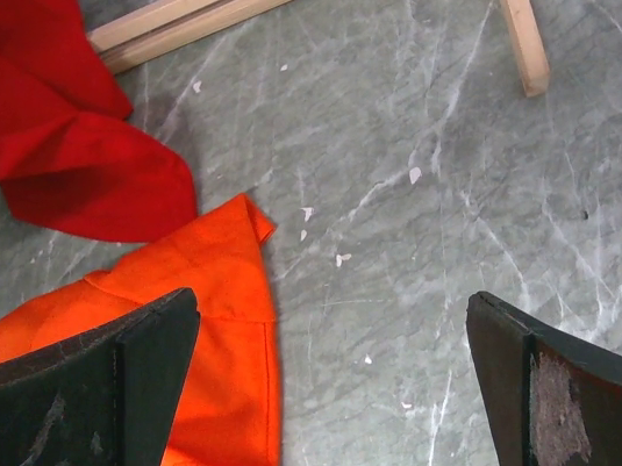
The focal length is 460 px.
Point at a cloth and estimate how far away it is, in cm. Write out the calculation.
Position in the image: (36, 88)
Opposite edges: (82, 18), (82, 235)
Apparent span = 235 − 18 = 217 px
True span ≈ 16.9 cm
Distance from the camera = focal length × true span / apparent span = 460 × 16.9 / 217 = 35.8 cm
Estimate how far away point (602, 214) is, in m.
0.263
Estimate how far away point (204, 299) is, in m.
0.302
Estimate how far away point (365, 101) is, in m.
0.319
